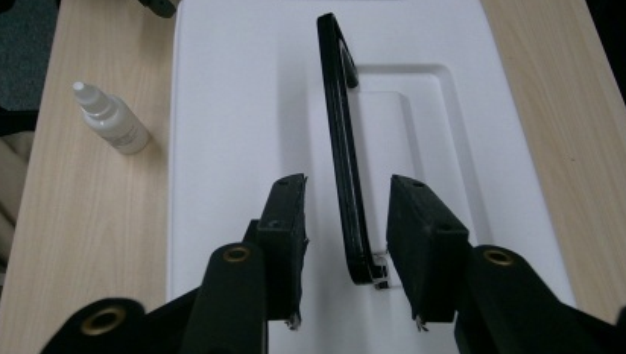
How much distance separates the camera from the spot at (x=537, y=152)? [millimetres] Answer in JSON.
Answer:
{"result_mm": 346}
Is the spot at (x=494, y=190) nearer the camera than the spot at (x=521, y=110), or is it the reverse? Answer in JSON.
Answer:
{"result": "spot at (x=494, y=190)"}
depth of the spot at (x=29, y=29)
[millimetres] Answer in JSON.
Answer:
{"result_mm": 1027}
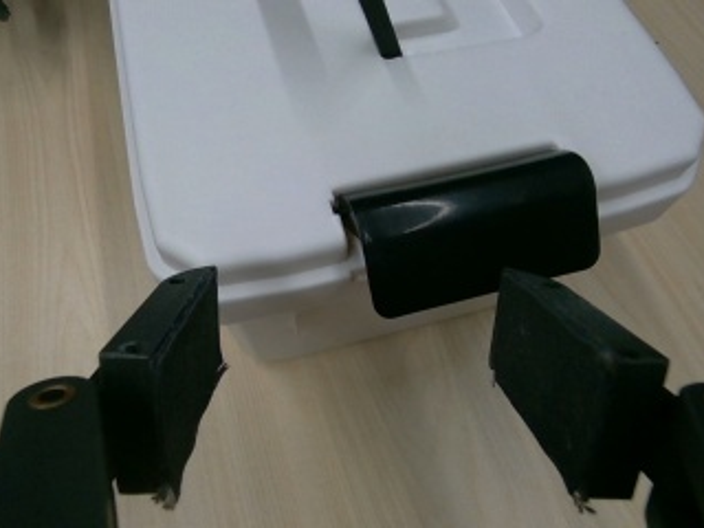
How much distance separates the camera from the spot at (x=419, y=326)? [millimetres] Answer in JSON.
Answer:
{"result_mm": 273}
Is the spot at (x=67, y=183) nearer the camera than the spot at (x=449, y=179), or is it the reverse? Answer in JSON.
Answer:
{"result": "spot at (x=449, y=179)"}
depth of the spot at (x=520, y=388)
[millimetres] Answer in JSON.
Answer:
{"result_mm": 92}
